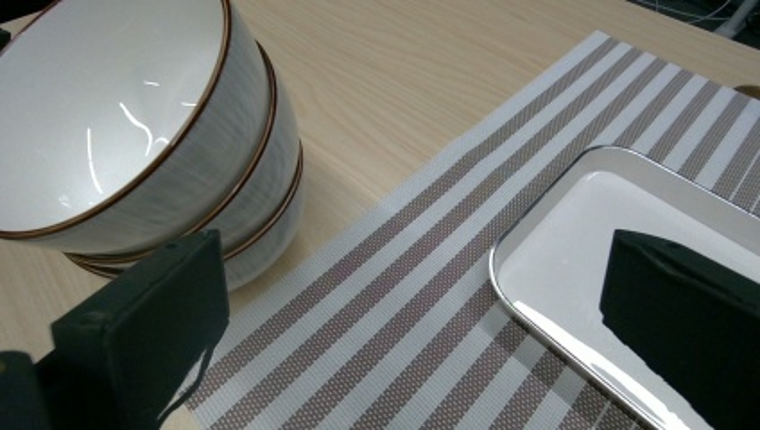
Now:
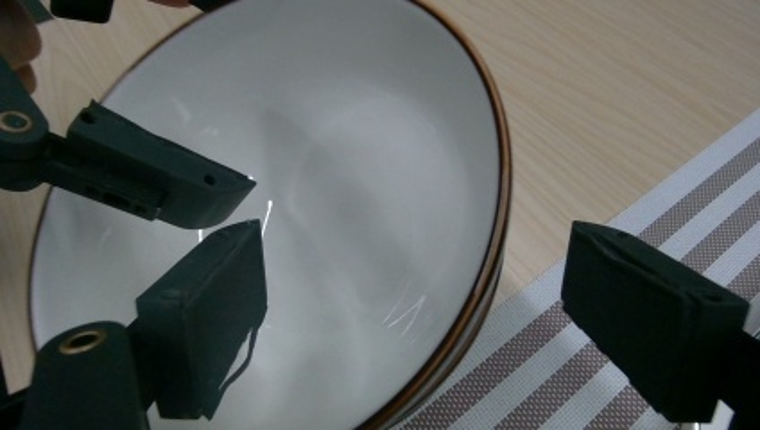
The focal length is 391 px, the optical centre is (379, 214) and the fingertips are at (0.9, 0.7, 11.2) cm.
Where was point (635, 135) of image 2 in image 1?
[469, 85]
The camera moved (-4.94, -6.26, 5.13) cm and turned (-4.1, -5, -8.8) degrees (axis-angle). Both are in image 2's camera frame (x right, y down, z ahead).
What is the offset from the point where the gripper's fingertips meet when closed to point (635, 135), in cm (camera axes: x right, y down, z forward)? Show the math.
In image 1: (469, 85)
Lens distortion: small
Without the rotation = (469, 85) rotated by (4.1, 5, 8.8) degrees = (531, 68)
Disparity in x = 531 − 635 = -104 px
Pixels from centre = 531 − 379 = 152 px
Depth = (focal length × move right − pixels from centre × move ahead) ÷ disparity = (391 × (-4.94) − 152 × 5.13) ÷ (-104) = (-1931.54 − 779.76) ÷ (-104) = -2711.3 ÷ (-104) = 26.1 cm
Right of the camera ≈ 17.3 cm
Down from the camera ≈ -5.4 cm
Offset = (right, down, depth) − fingertips = (17.3, -5.4, 26.1) − (0.9, 0.7, 11.2) = (16.4, -6.1, 14.9) cm
Between the fingers? no
